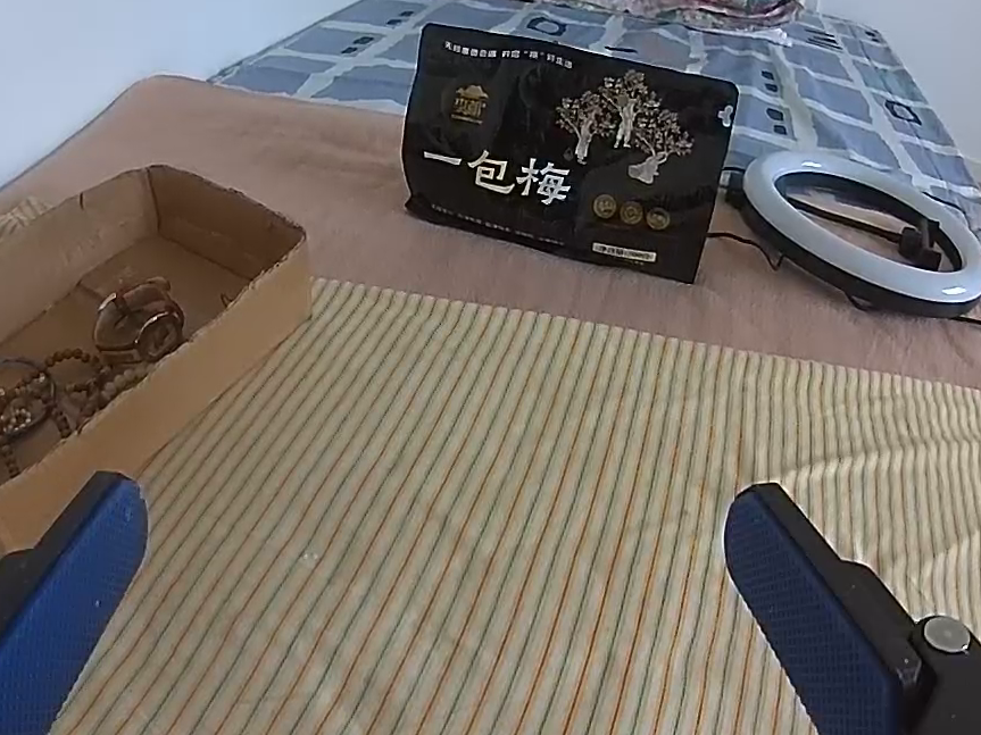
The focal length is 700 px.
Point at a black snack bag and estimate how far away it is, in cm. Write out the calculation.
Pixel: (559, 149)
Edges: (407, 115), (719, 184)
Span in pixels = sqrt((719 - 407)**2 + (184 - 115)**2) = 320 px
True span ~ 23.4 cm
Distance = focal length * true span / span in pixels = 700 * 23.4 / 320 = 51.2 cm
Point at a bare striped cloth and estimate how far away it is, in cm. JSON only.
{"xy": [433, 677], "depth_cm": 26.4}
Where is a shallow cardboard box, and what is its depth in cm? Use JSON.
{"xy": [231, 257], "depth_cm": 47.4}
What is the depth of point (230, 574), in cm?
30.0
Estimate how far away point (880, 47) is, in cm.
116.7
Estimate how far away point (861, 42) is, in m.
1.186
